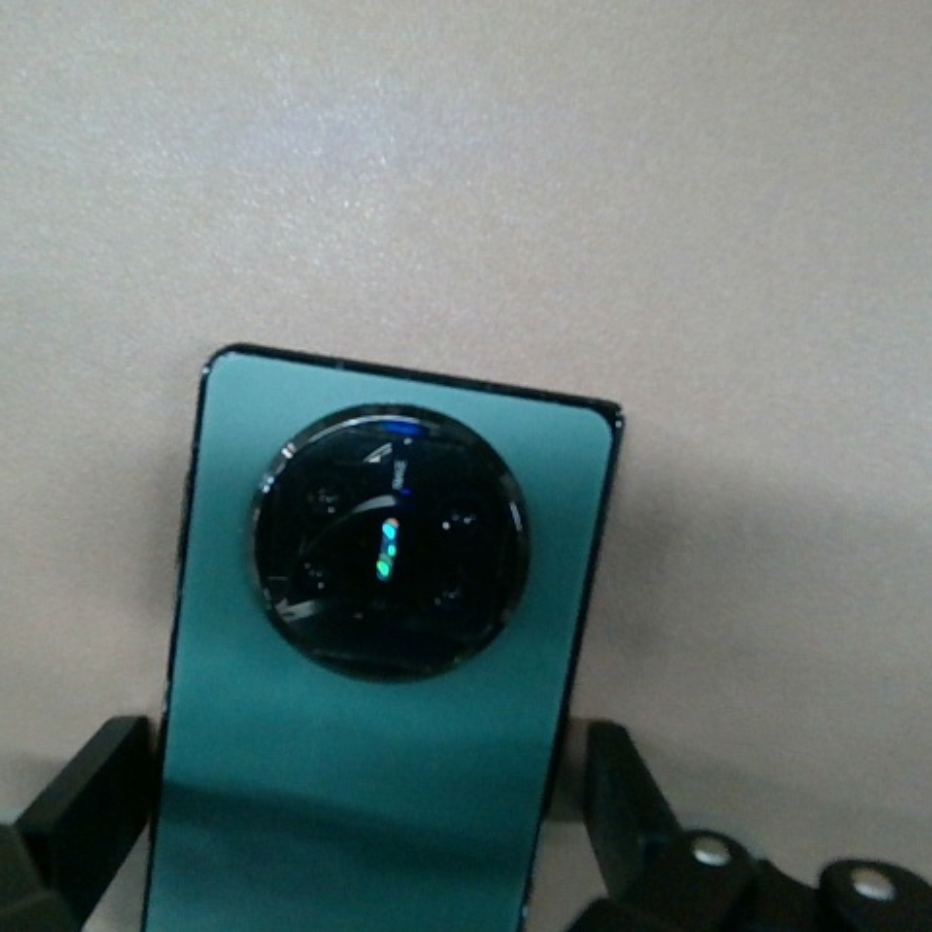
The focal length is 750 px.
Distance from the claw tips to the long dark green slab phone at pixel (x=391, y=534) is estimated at 6.5 centimeters.
